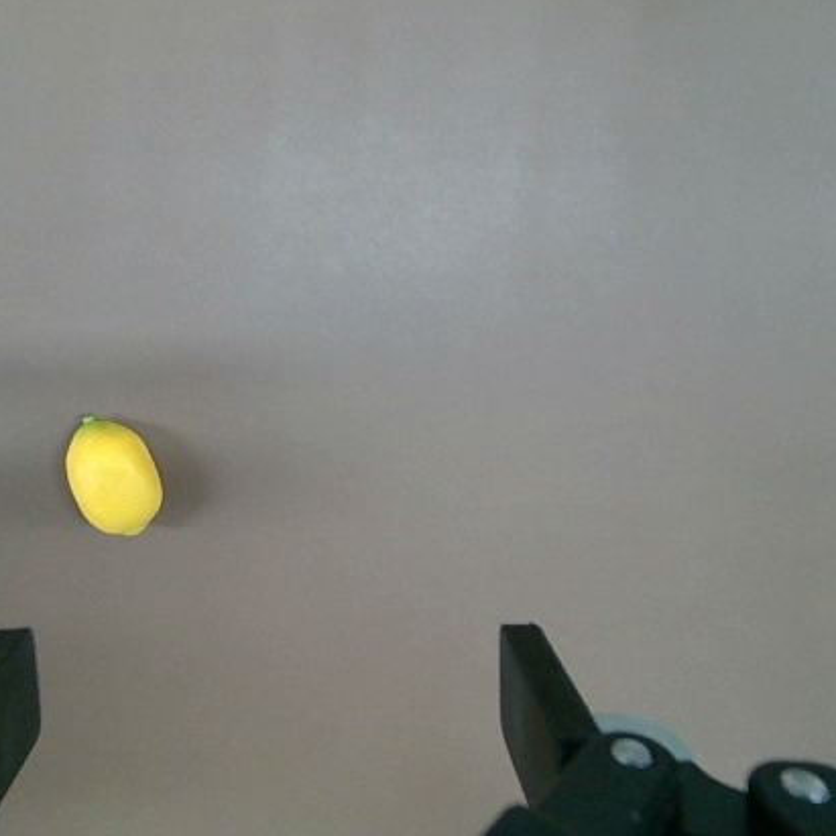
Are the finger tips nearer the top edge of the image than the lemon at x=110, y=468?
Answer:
No.
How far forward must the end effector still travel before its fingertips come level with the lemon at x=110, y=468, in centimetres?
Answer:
Looking down the gripper's axis, the fingertips are behind the lemon at x=110, y=468 by 38.0 cm.
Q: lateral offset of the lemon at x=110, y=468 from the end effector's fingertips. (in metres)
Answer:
The side-to-side move that centers the gripper on the lemon at x=110, y=468 is 0.133 m to the left.
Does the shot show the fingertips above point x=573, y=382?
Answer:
No.
